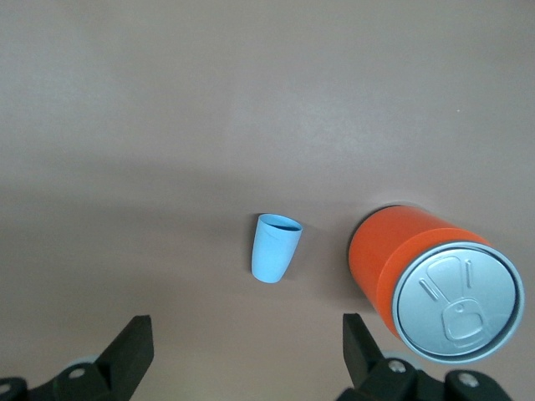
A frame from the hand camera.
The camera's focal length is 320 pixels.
Q: Which of the small light blue cup at pixel (277, 236) or the orange can at pixel (445, 291) would come nearer the other if slid rightward in the camera's view?
(A) the orange can
(B) the small light blue cup
A: (B) the small light blue cup
Q: Numbering them 1 and 2 from the right in this photo, which gets number 1, the small light blue cup at pixel (277, 236) or the orange can at pixel (445, 291)?
(A) the small light blue cup
(B) the orange can
A: (B) the orange can
